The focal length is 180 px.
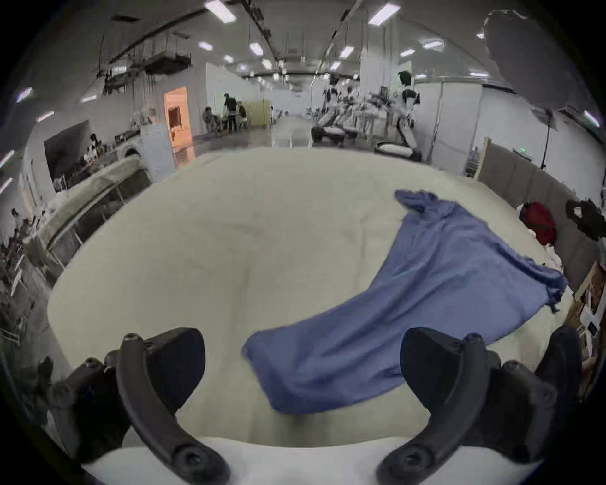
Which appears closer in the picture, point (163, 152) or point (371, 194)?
point (371, 194)

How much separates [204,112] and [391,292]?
6426 mm

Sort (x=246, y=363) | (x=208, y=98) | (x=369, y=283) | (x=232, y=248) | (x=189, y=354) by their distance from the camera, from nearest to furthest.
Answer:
(x=189, y=354)
(x=246, y=363)
(x=369, y=283)
(x=232, y=248)
(x=208, y=98)

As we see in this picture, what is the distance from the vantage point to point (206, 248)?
262mm

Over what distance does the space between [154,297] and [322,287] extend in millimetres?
230

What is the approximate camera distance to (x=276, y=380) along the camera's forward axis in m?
0.129

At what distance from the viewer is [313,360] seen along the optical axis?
146mm

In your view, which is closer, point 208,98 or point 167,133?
point 167,133

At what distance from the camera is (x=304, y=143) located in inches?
140.29

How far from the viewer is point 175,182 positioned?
528 millimetres

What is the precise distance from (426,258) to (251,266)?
0.271 meters

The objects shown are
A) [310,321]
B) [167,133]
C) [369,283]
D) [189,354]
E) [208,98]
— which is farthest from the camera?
[208,98]

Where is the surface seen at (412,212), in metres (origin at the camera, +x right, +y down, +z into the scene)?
(0.259, -0.074, 0.374)

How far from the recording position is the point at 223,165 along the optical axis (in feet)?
2.087

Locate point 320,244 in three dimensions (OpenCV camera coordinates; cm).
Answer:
(2.7, 0.2, 27.7)

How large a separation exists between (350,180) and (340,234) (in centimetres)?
28.2

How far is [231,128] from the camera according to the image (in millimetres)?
5164

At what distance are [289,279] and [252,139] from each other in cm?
501.6

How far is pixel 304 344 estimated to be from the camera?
0.156 metres

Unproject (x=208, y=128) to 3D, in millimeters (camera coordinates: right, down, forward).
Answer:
(-3004, -3633, 4438)

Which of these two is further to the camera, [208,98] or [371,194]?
[208,98]

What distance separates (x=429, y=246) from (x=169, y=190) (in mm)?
718

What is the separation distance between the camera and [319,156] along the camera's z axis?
729mm
